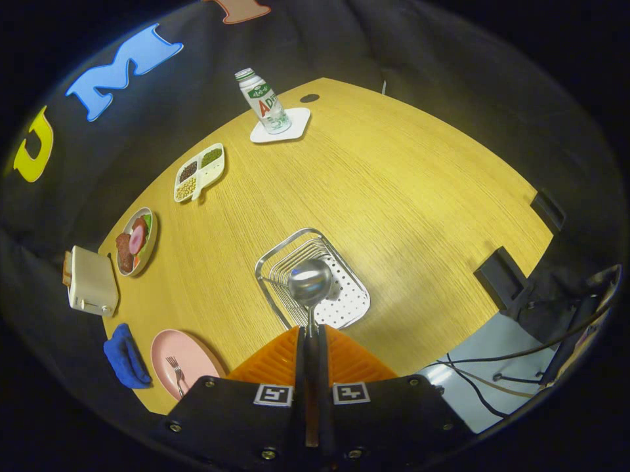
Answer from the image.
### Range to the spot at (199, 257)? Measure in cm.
34.9 cm

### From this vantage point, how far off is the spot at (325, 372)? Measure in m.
0.082 m

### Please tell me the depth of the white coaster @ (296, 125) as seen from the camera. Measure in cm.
42.7 cm

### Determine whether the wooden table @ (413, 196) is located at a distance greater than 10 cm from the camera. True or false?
true

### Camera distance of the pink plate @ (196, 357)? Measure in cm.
25.4 cm

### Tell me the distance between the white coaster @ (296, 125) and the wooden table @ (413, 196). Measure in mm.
323 mm

